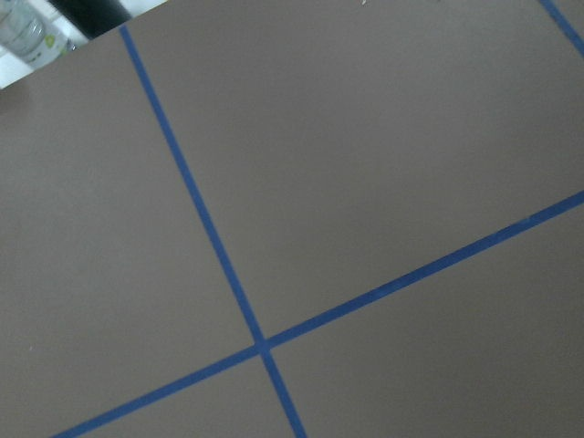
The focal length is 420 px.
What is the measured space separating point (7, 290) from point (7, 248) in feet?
0.15

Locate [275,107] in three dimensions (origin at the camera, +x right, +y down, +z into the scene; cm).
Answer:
(-1.8, -11.9, 44.1)

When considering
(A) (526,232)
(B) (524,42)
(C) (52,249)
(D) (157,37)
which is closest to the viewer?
(A) (526,232)

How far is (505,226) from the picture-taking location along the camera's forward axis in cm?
38.1

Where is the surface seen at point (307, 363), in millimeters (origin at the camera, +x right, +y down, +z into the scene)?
(14, 129, 385)

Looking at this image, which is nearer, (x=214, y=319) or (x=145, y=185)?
(x=214, y=319)

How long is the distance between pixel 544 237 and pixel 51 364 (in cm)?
48.3

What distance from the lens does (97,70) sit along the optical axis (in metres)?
0.48

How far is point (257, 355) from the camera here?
1.290 feet

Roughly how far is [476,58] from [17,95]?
50.9 centimetres

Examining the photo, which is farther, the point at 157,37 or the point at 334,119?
the point at 157,37

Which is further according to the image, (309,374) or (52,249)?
(52,249)

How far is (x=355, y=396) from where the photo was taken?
0.37m

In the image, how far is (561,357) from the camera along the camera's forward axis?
354 mm

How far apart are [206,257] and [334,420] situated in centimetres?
19.0

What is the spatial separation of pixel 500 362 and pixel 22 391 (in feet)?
1.49

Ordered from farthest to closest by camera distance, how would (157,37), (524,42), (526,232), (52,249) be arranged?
(157,37) > (52,249) > (524,42) > (526,232)

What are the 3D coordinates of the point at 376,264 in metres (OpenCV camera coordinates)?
(0.077, 0.039, 0.393)

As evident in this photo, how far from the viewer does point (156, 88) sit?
46.7cm

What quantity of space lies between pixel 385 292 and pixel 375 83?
20.8 centimetres

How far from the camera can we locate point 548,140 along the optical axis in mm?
390

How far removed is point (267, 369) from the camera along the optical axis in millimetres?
389

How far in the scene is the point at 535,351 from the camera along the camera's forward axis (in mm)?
358
